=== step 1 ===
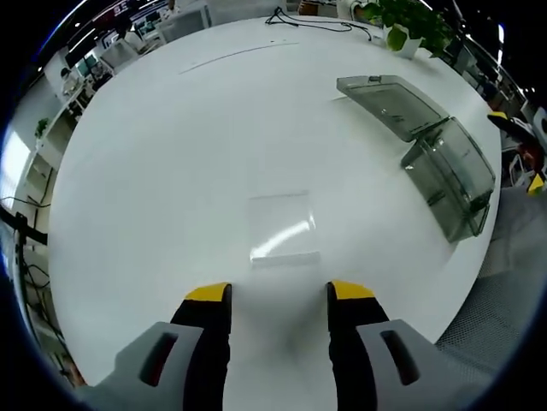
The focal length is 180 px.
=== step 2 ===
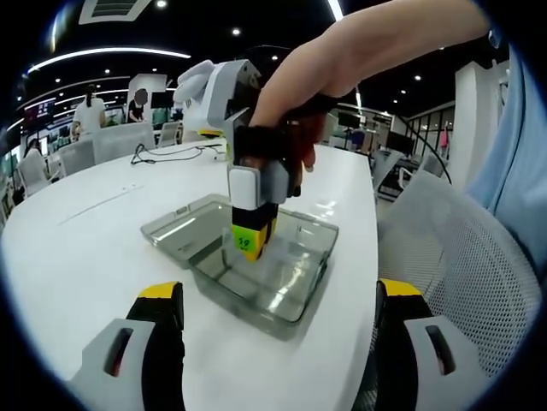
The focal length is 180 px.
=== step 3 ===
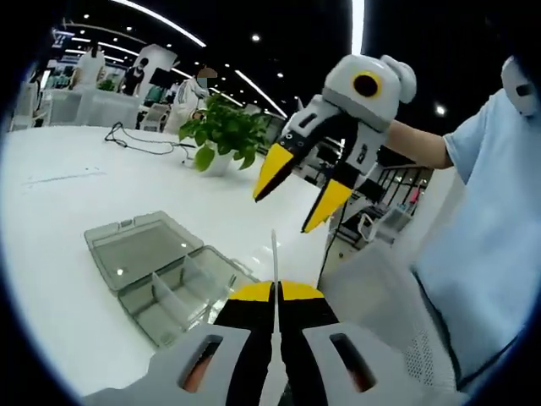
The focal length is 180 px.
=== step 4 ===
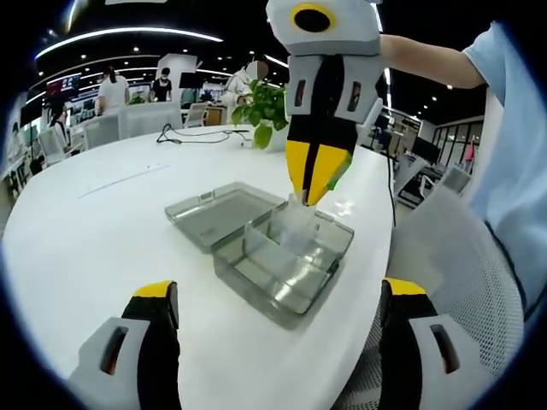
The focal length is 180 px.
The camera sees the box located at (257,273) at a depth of 20.8 cm.
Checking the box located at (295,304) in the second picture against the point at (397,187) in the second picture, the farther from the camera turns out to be the point at (397,187) in the second picture.
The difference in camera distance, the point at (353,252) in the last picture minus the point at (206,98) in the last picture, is -355.3 cm.
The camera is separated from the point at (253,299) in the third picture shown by 8.3 cm.
